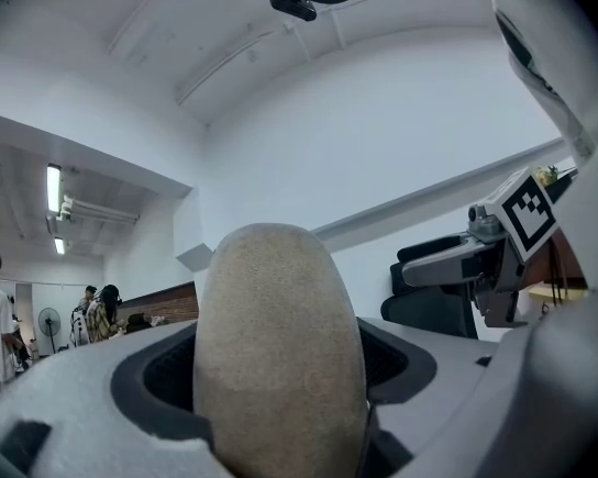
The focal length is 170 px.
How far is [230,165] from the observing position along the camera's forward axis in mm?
1296

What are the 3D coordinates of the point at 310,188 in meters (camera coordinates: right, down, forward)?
(0.074, -0.311, 0.996)

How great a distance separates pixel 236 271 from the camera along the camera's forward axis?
0.277 ft

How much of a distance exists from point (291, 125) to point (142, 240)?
2.737 m

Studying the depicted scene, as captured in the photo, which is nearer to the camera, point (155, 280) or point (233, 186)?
point (233, 186)

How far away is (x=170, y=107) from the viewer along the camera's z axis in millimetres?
1061

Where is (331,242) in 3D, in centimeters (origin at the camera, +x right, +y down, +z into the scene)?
(21.0, 2.1, 106.7)

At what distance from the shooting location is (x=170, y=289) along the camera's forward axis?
1575 mm

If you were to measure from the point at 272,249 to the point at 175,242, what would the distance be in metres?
1.495

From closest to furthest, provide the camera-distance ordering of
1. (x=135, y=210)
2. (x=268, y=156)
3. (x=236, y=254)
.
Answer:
(x=236, y=254) → (x=268, y=156) → (x=135, y=210)

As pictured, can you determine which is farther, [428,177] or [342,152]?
[342,152]

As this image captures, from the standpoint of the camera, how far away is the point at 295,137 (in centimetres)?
109.1

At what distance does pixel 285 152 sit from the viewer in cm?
110.4

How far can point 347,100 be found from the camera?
3.198 ft

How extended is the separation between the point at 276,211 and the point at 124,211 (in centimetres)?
295.8

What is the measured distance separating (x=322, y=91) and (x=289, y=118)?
0.350m

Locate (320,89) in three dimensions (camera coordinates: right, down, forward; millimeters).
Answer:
(206, -1203, 1075)

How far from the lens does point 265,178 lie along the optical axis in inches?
44.64

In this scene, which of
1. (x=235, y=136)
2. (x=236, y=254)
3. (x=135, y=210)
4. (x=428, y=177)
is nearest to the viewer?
(x=236, y=254)

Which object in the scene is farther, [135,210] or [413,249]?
[135,210]

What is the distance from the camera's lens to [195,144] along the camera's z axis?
51.92 inches

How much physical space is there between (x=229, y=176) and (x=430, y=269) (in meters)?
1.456

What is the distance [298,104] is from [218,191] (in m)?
0.994
